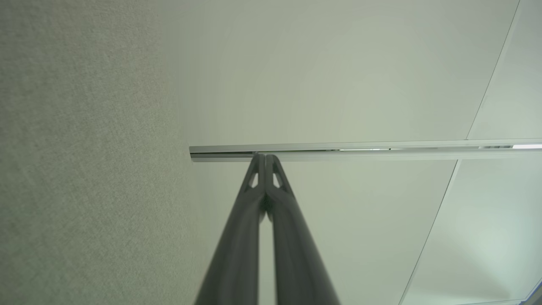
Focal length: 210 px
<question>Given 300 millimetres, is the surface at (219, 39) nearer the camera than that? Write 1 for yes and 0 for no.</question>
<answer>0</answer>
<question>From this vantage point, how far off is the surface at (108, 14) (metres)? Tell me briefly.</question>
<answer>From where the picture was taken, the surface at (108, 14) is about 0.200 metres away.</answer>
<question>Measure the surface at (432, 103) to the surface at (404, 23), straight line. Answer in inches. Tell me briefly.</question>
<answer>As the crow flies, the surface at (432, 103) to the surface at (404, 23) is 10.4 inches.</answer>
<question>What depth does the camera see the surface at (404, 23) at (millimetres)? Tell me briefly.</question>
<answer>Measured from the camera, the surface at (404, 23) is 567 millimetres away.</answer>
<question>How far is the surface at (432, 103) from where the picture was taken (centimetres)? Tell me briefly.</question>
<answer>The surface at (432, 103) sits 64.9 centimetres from the camera.</answer>
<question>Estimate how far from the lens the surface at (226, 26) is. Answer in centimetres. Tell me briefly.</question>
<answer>Seen from the camera, the surface at (226, 26) lies at a depth of 58.7 centimetres.</answer>
